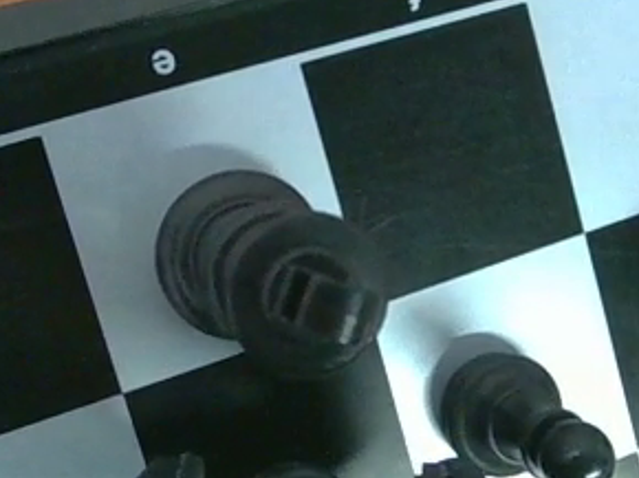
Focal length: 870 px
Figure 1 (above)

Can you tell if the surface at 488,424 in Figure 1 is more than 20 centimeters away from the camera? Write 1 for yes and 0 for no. 0
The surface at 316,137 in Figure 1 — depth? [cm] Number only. 10.5
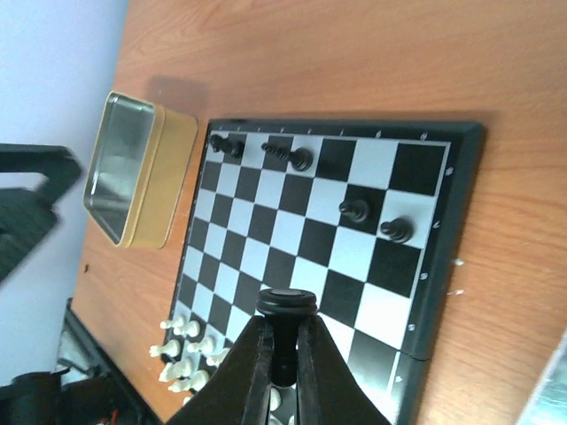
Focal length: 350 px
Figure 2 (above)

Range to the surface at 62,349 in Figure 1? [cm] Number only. 10.0
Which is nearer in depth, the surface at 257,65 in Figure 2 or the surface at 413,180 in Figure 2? surface at 413,180 in Figure 2
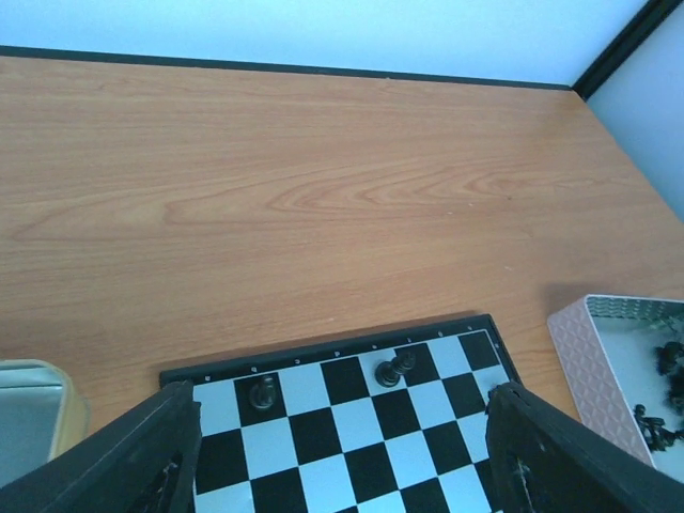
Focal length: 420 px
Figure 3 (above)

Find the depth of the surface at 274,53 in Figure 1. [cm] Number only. 10.3
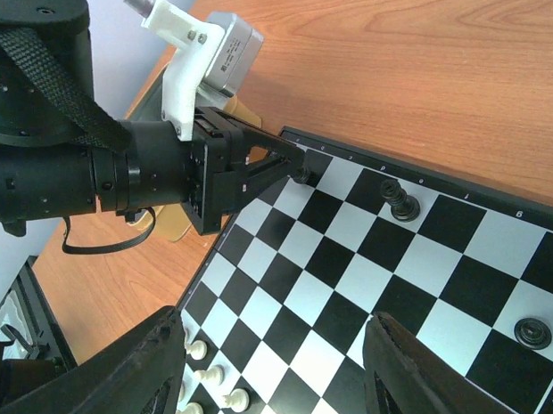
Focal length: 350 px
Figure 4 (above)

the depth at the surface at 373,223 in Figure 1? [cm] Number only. 10.8
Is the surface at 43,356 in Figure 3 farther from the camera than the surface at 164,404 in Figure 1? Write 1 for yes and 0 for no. 1
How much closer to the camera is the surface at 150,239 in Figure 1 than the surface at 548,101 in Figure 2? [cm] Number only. 8.3
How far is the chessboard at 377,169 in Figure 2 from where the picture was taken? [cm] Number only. 23.3
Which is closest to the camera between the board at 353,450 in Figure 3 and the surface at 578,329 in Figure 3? board at 353,450 in Figure 3
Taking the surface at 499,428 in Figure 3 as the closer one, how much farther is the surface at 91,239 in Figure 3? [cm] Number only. 23.1
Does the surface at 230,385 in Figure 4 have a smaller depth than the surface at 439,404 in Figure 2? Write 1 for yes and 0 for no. 0
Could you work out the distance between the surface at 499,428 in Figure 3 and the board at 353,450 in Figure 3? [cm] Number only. 21.3
